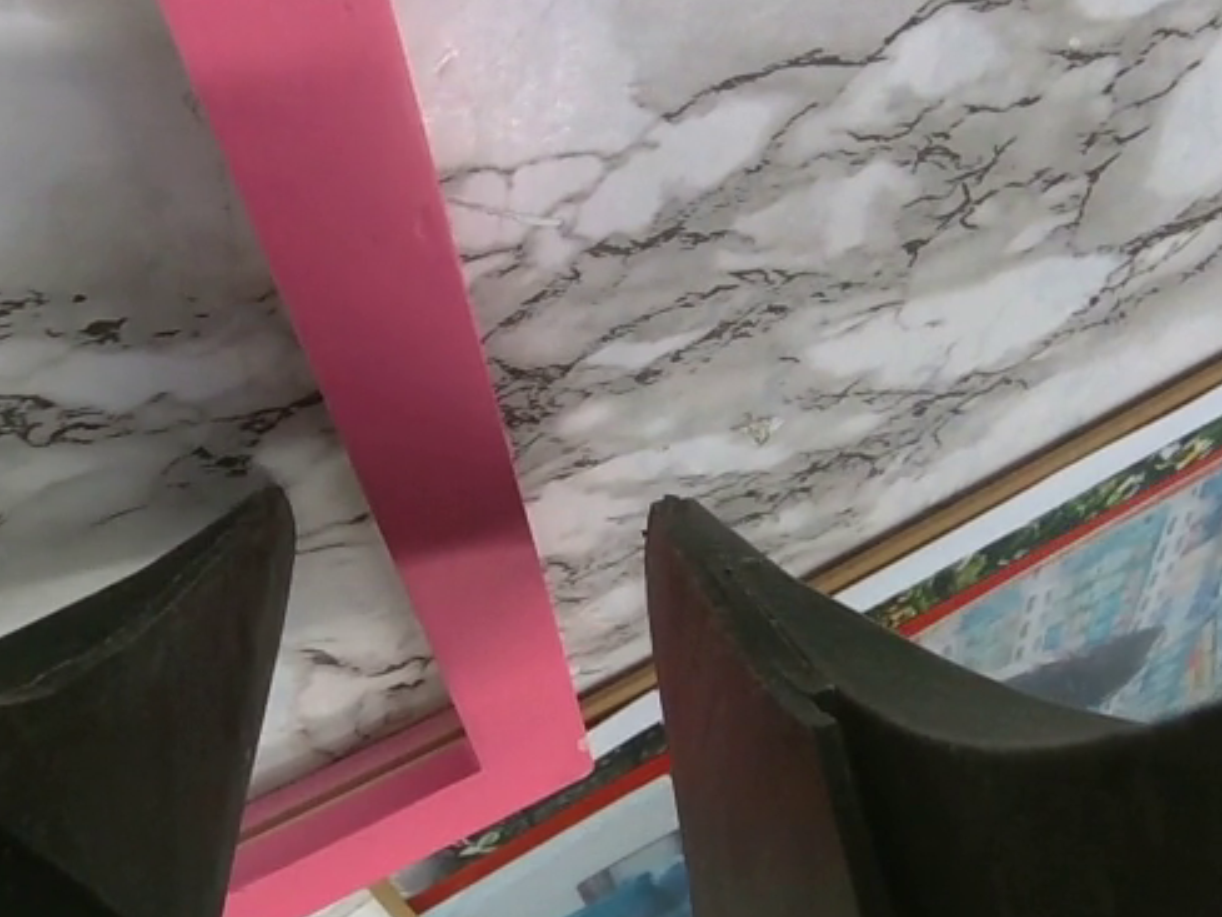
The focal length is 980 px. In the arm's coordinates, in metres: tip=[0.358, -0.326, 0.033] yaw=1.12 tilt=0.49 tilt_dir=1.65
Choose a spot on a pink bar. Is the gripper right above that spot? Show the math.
Pink bar: at (313, 161)
Spot straight below the gripper: (474, 520)
Error right in the picture ~ -0.018 m
Error up in the picture ~ 0.061 m
Picture right, in the arm's axes = (cos(yaw), sin(yaw)) = (cos(1.12), sin(1.12)) = (0.436, 0.900)
Picture up, in the arm's axes = (-sin(yaw), cos(yaw)) = (-0.900, 0.436)
Move = error right * picture right + error up * picture up = -0.018 * (0.436, 0.900) + 0.061 * (-0.900, 0.436) = (-0.063, 0.010) m
Target = tip + move = (0.358, -0.326) + (-0.063, 0.010) = (0.295, -0.316) m
Distance to move = sqrt((-0.063)**2 + 0.010**2) = 0.064 m
Lined up (within 0.02 m)? 0.064 >= 0.02, so no
